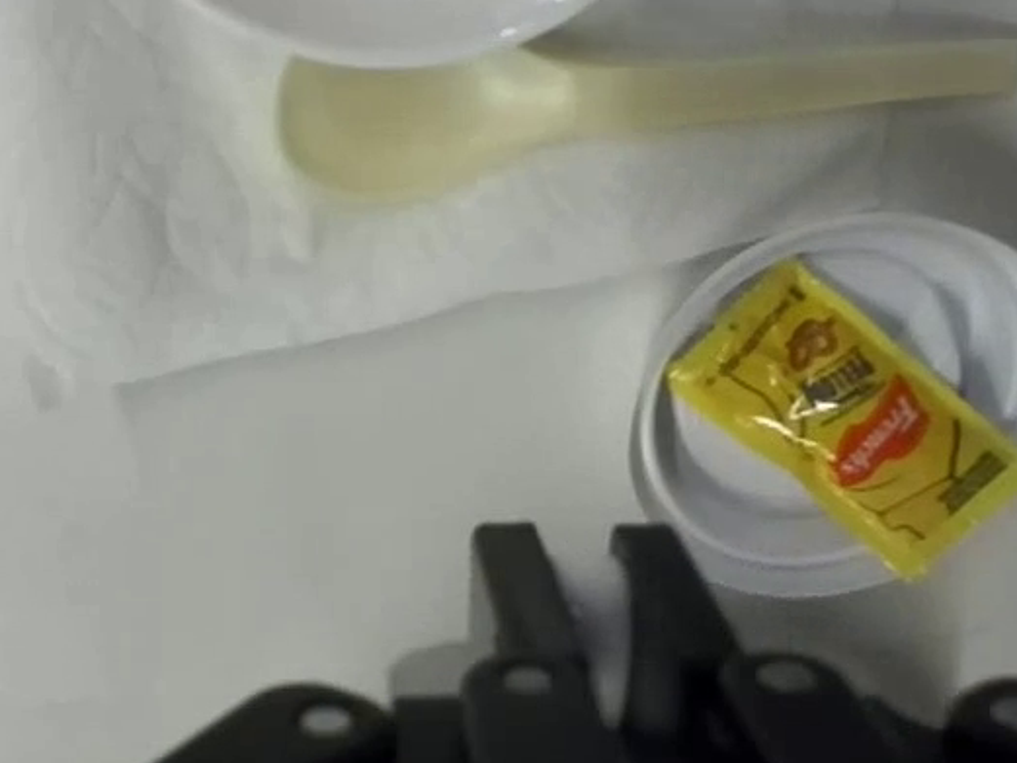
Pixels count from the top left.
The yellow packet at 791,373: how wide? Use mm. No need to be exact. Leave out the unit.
34
